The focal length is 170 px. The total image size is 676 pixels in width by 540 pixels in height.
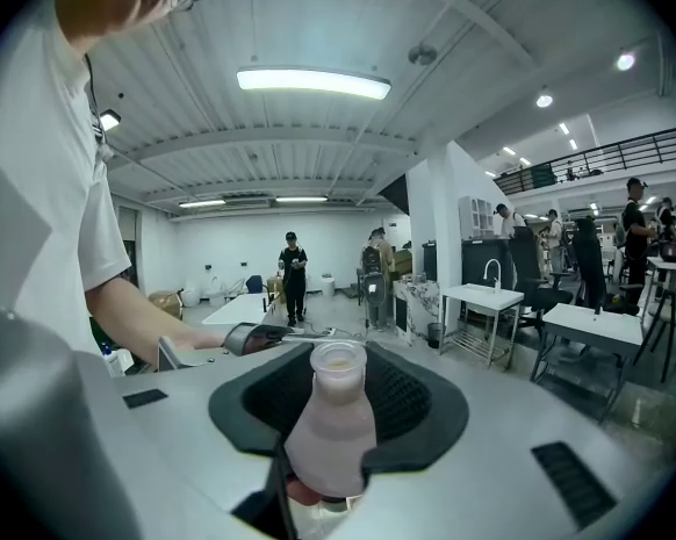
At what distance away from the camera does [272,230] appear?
16.223 ft

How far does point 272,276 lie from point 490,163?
32.193 ft

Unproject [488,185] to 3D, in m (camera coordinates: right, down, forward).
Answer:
(3.674, -2.000, 3.204)

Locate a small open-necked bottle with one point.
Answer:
(335, 437)

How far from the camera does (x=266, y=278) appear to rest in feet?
16.480

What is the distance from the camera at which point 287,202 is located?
4.780 meters

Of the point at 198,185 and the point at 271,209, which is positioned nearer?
the point at 198,185

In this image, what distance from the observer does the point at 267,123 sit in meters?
1.674

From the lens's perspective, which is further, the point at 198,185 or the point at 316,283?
the point at 316,283

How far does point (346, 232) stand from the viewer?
547.4 centimetres

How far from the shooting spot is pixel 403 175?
3226 mm

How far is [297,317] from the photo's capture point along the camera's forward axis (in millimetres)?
3291

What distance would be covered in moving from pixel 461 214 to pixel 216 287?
6328mm

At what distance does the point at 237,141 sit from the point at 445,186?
269.1cm

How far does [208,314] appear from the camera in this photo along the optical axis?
3.579m

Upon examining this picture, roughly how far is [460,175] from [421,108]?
6.556ft

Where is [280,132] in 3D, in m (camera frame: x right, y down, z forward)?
(-0.724, -1.703, 1.769)

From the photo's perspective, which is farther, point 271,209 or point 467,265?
point 271,209
